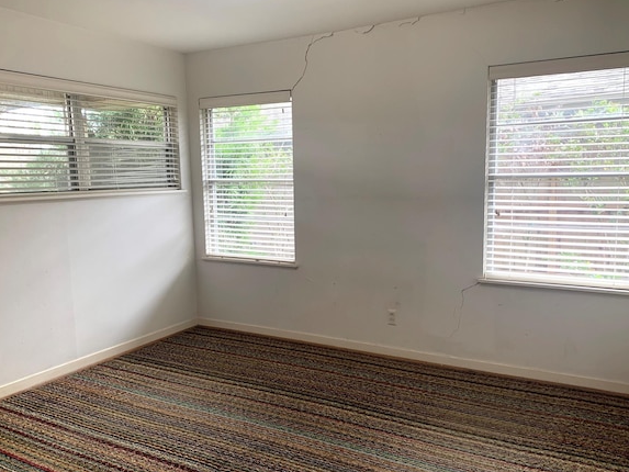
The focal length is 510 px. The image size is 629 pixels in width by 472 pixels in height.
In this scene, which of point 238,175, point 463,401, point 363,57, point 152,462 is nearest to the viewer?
point 152,462

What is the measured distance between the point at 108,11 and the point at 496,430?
346 centimetres

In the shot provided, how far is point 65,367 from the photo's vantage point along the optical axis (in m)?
3.63

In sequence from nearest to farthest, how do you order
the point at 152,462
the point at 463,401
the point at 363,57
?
the point at 152,462
the point at 463,401
the point at 363,57

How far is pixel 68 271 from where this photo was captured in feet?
11.8

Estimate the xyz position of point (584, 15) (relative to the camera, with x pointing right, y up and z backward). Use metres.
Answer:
(1.62, 1.32, -3.07)

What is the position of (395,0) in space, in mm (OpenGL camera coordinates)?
(502, 1457, -3154)

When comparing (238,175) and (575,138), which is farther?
(238,175)

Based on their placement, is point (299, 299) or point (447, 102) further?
point (299, 299)

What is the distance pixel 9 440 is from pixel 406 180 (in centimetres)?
294

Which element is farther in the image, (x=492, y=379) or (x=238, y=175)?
(x=238, y=175)

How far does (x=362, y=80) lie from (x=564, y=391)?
2525mm

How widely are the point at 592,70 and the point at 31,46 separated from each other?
11.7 ft

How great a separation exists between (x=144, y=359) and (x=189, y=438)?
1.38 meters

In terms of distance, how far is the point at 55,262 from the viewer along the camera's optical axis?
3.52m

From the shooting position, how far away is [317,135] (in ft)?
13.1

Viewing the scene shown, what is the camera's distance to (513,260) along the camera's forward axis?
135 inches

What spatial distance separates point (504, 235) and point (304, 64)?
1.98m

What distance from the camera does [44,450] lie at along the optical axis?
2.61m

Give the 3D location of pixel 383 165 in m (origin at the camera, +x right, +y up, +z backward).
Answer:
(0.51, 0.52, -3.75)

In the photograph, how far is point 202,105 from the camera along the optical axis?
14.6ft

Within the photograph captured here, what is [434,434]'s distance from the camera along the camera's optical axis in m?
2.76

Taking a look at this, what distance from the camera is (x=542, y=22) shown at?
3.17 metres
